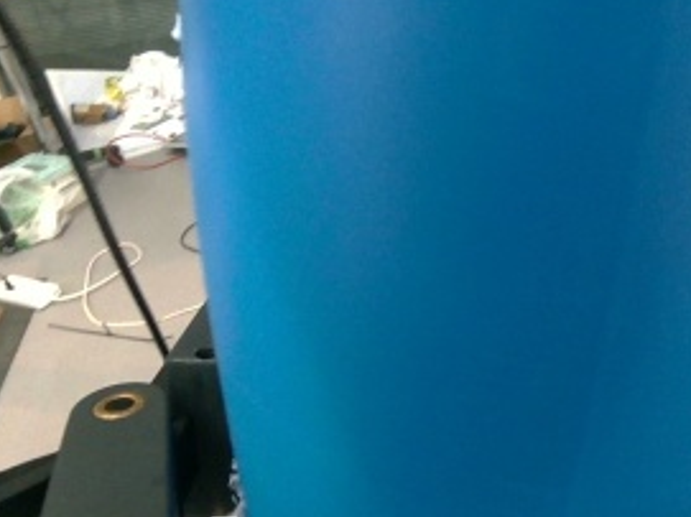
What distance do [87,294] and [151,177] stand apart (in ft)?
2.313

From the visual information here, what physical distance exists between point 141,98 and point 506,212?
271.7cm

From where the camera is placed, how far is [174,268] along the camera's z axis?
166.5cm

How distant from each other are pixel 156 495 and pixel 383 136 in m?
0.050

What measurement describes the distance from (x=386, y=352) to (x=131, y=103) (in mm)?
2707

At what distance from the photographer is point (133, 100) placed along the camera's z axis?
249.2 centimetres

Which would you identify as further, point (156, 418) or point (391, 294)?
point (156, 418)

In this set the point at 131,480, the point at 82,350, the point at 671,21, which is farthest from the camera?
the point at 82,350

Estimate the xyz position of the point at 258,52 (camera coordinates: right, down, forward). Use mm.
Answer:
(-7, -16, 44)

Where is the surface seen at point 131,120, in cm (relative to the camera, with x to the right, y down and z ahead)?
(-91.5, -58.9, 241.2)

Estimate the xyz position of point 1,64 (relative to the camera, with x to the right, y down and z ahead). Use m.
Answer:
(-1.433, -0.808, 2.359)

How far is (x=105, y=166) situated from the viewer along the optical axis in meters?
2.383

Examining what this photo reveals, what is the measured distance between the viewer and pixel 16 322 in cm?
160.1

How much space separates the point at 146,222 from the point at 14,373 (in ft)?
2.209

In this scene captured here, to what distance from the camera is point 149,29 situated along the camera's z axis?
8.696 ft

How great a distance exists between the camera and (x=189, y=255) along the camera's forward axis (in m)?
1.719

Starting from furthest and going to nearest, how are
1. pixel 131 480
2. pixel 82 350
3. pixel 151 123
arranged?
pixel 151 123
pixel 82 350
pixel 131 480

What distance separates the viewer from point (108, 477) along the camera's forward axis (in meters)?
0.067

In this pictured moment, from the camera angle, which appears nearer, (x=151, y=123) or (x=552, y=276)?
(x=552, y=276)

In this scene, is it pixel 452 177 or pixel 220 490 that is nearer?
pixel 452 177

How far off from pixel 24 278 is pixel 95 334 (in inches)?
17.11

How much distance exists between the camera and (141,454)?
7.1 cm

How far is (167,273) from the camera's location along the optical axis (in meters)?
1.644
